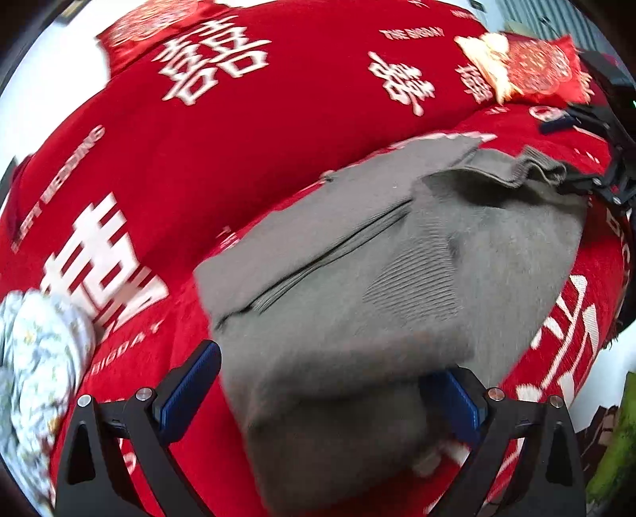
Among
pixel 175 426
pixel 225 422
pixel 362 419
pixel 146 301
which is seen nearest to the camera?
pixel 175 426

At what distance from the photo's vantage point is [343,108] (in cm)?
43.8

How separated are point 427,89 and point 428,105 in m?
0.056

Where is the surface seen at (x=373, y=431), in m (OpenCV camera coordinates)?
(0.026, 0.077, 0.099)

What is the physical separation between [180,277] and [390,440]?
1.639 ft

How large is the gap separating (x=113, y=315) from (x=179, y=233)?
0.279 m

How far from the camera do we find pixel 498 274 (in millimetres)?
128

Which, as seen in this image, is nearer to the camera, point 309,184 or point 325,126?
point 325,126

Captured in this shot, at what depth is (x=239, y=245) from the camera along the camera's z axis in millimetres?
340

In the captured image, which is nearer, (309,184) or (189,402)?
(189,402)

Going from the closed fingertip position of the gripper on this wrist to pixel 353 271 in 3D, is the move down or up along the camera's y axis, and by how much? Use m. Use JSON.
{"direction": "up", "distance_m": 0.035}

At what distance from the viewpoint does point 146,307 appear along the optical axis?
0.419 metres

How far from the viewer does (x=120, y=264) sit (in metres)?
0.392

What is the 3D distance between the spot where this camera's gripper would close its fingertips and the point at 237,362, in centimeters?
8.0

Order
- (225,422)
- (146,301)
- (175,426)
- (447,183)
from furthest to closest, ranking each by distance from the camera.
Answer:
(146,301) > (447,183) > (225,422) > (175,426)

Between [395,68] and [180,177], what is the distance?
0.590 metres

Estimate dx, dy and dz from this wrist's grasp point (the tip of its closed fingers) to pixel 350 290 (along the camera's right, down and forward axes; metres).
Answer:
(0.023, -0.020, 0.053)

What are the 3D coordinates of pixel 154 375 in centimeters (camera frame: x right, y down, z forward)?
(-21.4, 13.3, 24.3)

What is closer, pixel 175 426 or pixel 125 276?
pixel 175 426

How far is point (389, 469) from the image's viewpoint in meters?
0.090

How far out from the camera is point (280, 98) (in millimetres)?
400

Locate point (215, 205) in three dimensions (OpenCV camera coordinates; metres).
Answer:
(-0.198, -0.126, 0.426)

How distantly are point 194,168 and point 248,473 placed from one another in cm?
46.7

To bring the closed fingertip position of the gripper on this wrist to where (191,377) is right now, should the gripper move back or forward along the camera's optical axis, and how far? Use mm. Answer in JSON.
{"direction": "back", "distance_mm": 51}

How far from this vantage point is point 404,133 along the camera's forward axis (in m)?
0.513

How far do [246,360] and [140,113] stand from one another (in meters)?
0.555

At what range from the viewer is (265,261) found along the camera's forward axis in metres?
0.250
